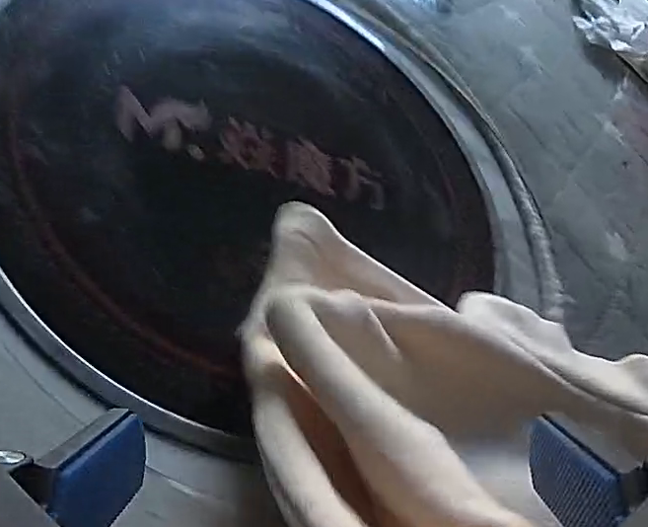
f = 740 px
- How far does the cream garment at pixel (385, 416) lie from the point of view of this shot? Reply in plain English.
- It's roughly 17.8 cm from the lens.
- How much farther off is point (535, 131) than point (307, 440)? Reply in plain English.
- I'd say 21.5 cm.
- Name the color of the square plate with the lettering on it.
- The plate is round, and black.
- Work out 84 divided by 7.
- It's 12.
- Estimate the real-world distance between the cream garment at pixel (385, 416) and point (503, 262). Reply in plain English.
- ~16.1 cm
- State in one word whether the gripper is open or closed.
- Open
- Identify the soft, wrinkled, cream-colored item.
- A piece of cloth.
